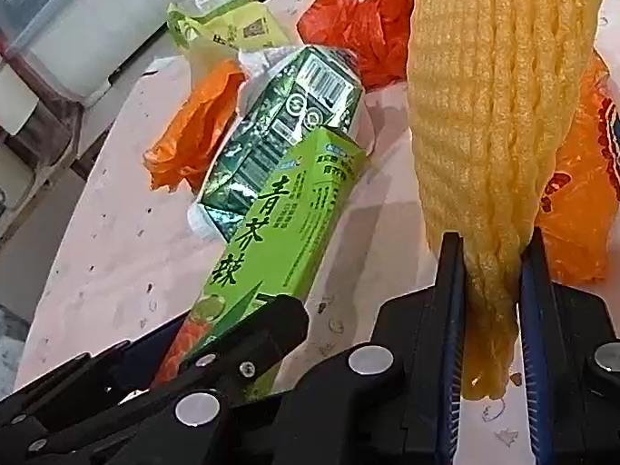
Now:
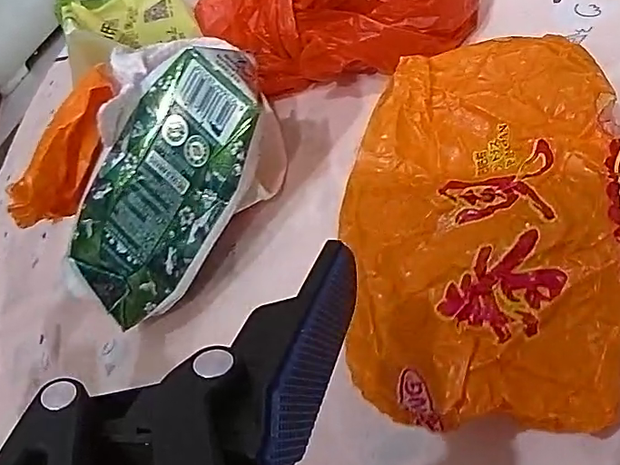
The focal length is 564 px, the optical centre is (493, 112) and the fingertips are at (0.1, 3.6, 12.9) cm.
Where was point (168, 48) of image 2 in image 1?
[282, 50]
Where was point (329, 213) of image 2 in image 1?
[409, 171]
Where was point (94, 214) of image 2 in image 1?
[226, 168]
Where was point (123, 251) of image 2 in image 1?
[247, 195]
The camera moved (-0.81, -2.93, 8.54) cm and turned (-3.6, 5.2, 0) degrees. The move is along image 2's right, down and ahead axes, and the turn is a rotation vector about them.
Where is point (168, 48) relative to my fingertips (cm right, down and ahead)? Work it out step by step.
Same point in image 1: (282, 50)
Lens distortion: too large to triangulate
Depth ~ 24.3 cm
Right of the camera ~ -16.0 cm
Down from the camera ~ -3.1 cm
Offset = (right, down, depth) - fingertips = (-16.0, -3.1, 24.3) - (0.1, 3.6, 12.9) = (-16.1, -6.7, 11.4) cm
Would closing now pinch that exact spot? no
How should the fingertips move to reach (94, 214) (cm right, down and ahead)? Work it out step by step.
Same point in image 1: (226, 168)
Lens distortion: too large to triangulate
Depth ~ 19.1 cm
Right of the camera ~ -16.8 cm
Down from the camera ~ 4.3 cm
Offset = (right, down, depth) - fingertips = (-16.8, 4.3, 19.1) - (0.1, 3.6, 12.9) = (-16.9, 0.7, 6.2) cm
Would closing now pinch that exact spot? no
